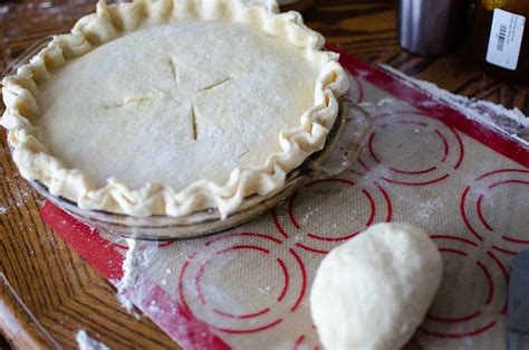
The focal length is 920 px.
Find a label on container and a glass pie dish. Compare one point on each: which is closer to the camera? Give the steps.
Label on container: at (506, 39), depth ≈ 76.3 cm
Glass pie dish: at (249, 209), depth ≈ 64.0 cm
Depths: 64.0 < 76.3
Closer to the camera: glass pie dish
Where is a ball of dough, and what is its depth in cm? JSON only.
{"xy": [375, 289], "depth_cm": 57.1}
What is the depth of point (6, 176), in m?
0.736
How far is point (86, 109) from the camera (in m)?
0.689
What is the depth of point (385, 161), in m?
0.729
